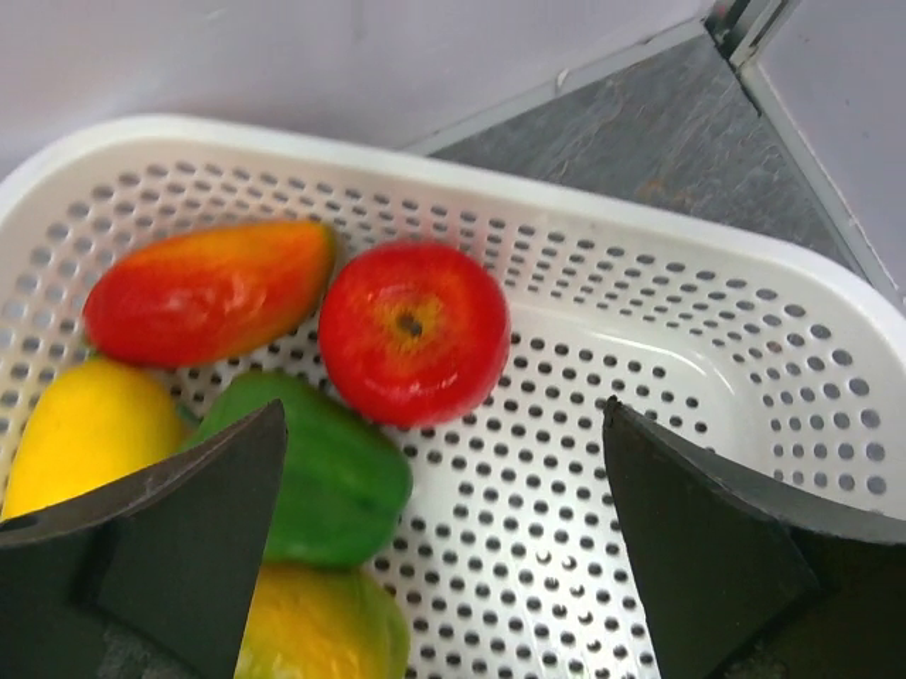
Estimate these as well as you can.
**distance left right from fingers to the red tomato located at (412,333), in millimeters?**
12 mm to the left

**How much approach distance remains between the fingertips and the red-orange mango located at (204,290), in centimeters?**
Around 8.1 cm

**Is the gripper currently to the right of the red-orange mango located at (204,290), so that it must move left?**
Yep

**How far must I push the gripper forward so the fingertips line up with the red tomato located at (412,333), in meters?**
Around 0.057 m

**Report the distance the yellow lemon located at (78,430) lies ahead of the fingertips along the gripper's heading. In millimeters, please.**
Around 35 mm

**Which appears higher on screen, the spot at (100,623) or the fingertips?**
The fingertips

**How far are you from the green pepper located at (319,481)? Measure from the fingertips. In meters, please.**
Around 0.082 m

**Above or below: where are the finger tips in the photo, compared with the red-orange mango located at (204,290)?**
Below

